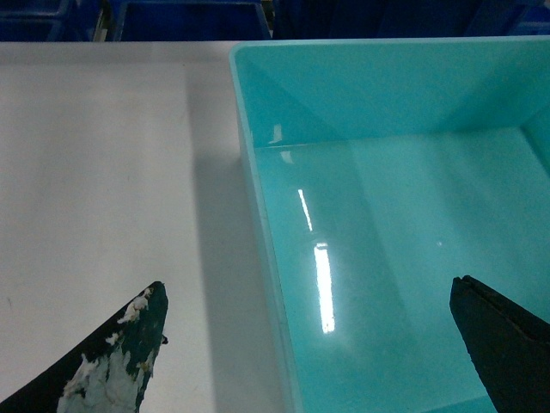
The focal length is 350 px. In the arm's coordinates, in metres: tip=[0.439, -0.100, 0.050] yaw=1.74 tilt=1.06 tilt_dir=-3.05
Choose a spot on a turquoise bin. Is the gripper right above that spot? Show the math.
Turquoise bin: pixel (396, 155)
Spot straight below the gripper: (290, 326)
Gap right in the image ~ 0.114 m
Gap up in the image ~ 0.170 m
Image right, in the arm's axes = (cos(yaw), sin(yaw)) = (cos(1.74), sin(1.74)) = (-0.168, 0.986)
Image up, in the arm's axes = (-sin(yaw), cos(yaw)) = (-0.986, -0.168)
Move = gap right * image right + gap up * image up = 0.114 * (-0.168, 0.986) + 0.170 * (-0.986, -0.168) = (-0.187, 0.084) m
Goal = tip + move = (0.439, -0.100) + (-0.187, 0.084) = (0.252, -0.016) m
Distance to move = sqrt((-0.187)**2 + 0.084**2) = 0.205 m
Lined up (within 0.02 m)? 0.205 >= 0.02, so no
